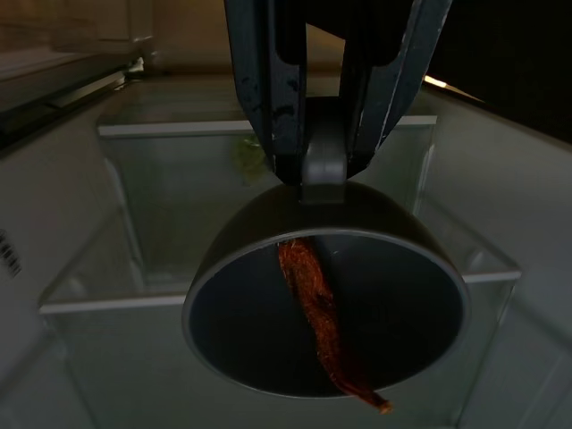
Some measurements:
the red chilli seen at (322, 312) rearward offset from pixel (259, 50) (cm): 7.1
further back: pixel (49, 281) or pixel (382, 130): pixel (49, 281)
pixel (80, 298) distance from lens (cm): 31.1
depth to pixel (202, 359) (cm): 12.4
farther item, pixel (85, 159) vs pixel (239, 305): pixel (85, 159)
